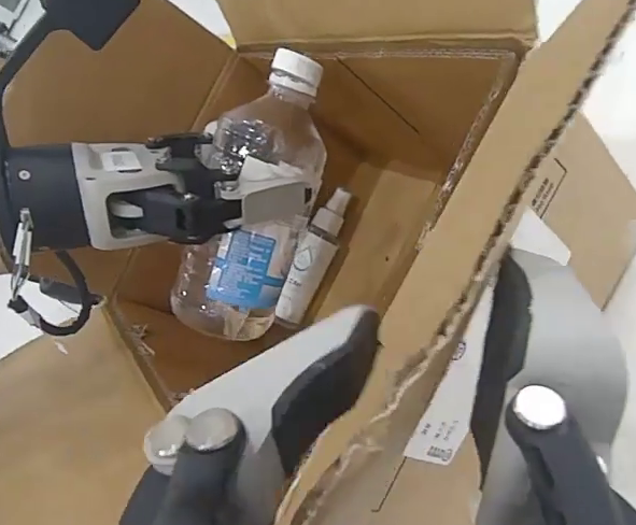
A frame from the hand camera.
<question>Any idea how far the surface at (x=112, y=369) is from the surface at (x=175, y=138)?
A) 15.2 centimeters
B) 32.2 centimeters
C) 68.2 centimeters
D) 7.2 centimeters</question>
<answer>A) 15.2 centimeters</answer>
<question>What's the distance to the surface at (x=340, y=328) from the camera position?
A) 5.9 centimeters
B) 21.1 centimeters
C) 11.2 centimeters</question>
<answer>C) 11.2 centimeters</answer>
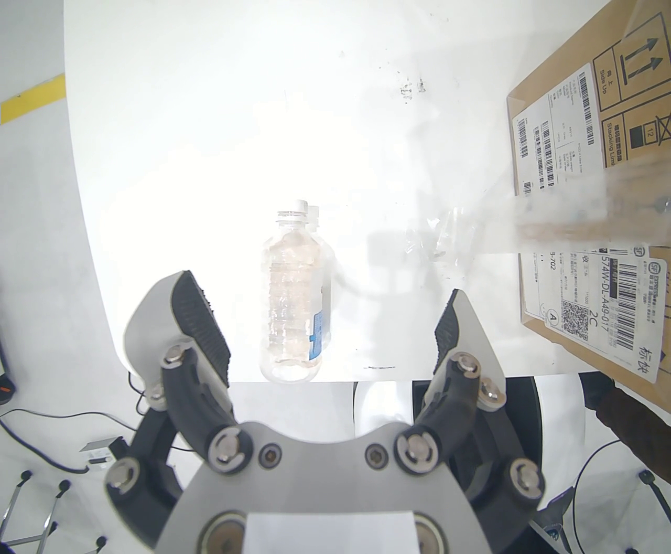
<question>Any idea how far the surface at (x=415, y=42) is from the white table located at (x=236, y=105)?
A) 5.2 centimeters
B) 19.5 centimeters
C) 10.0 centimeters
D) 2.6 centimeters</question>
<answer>B) 19.5 centimeters</answer>
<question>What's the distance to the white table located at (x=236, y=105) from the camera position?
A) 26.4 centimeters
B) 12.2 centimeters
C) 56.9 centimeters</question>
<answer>A) 26.4 centimeters</answer>
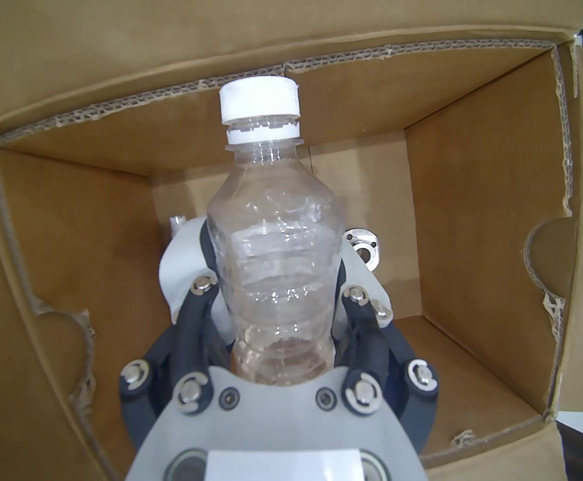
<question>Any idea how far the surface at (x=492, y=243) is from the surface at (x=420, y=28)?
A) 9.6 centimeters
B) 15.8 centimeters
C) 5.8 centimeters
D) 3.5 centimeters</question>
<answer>B) 15.8 centimeters</answer>
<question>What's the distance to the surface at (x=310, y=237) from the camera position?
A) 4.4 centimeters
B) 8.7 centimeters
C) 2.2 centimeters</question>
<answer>B) 8.7 centimeters</answer>
